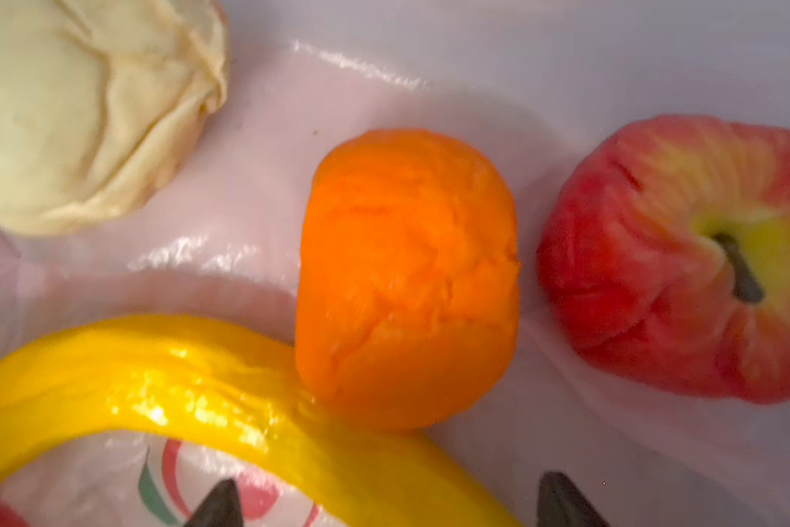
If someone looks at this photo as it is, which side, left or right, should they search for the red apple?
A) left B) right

B

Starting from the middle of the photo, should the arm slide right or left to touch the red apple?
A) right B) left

A

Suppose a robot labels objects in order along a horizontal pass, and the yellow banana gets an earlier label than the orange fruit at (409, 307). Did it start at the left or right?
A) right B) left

B

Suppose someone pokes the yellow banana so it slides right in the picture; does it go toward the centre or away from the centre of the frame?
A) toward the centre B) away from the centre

A

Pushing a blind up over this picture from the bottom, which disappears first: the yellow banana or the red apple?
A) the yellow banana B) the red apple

A

